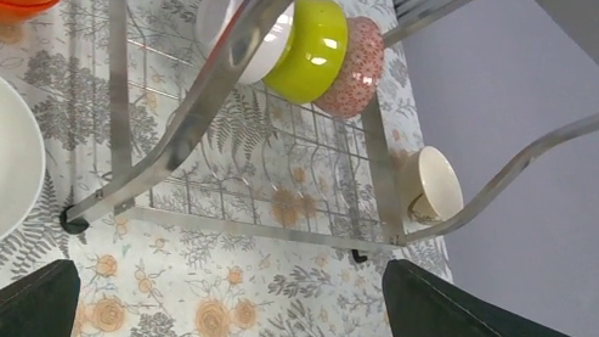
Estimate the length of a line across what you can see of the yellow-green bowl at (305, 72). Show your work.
Actual size ~ 10.3 cm
Opposite edges: (291, 100), (331, 2)
Size in pixels = sqrt((331 - 291)**2 + (100 - 2)**2) = 106 px
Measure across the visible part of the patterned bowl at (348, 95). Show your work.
Actual size ~ 10.4 cm
Opposite edges: (337, 116), (375, 23)
Size in pixels = sqrt((375 - 337)**2 + (116 - 23)**2) = 100 px
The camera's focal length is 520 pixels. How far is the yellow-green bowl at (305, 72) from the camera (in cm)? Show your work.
Depth = focal length * actual size / size in pixels = 520 * 10.3 / 106 = 50.5 cm
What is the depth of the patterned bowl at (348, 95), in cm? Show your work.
Depth = focal length * actual size / size in pixels = 520 * 10.4 / 100 = 54.1 cm
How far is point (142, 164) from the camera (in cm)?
32.8
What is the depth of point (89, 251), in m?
0.42
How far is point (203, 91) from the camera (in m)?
0.29
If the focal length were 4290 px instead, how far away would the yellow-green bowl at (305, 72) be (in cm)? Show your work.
Depth = focal length * actual size / size in pixels = 4290 * 10.3 / 106 = 416.9 cm
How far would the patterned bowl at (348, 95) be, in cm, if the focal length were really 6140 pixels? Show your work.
Depth = focal length * actual size / size in pixels = 6140 * 10.4 / 100 = 638.6 cm
